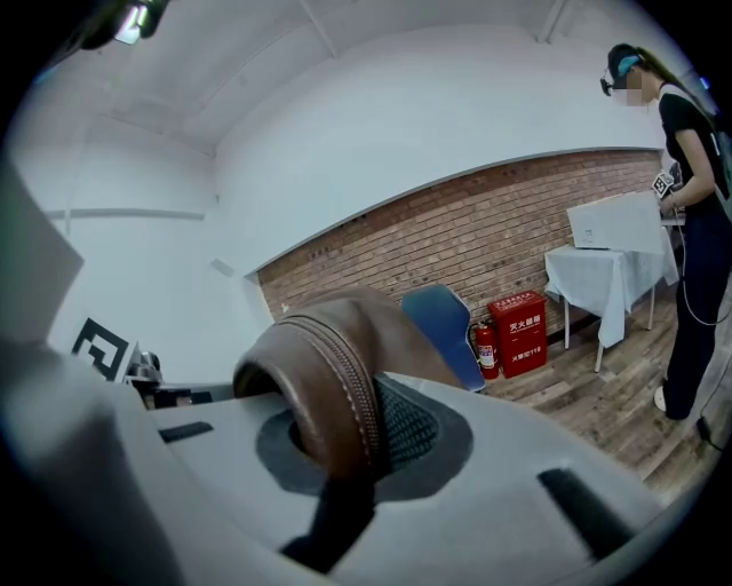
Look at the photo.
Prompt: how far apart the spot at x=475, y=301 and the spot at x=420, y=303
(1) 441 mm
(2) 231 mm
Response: 1

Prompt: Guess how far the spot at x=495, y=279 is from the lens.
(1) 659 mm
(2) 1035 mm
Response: 2

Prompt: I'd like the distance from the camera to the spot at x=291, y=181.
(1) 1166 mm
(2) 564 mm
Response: 1

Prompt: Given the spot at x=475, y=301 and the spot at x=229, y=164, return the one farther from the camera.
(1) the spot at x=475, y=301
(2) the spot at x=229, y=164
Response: 2

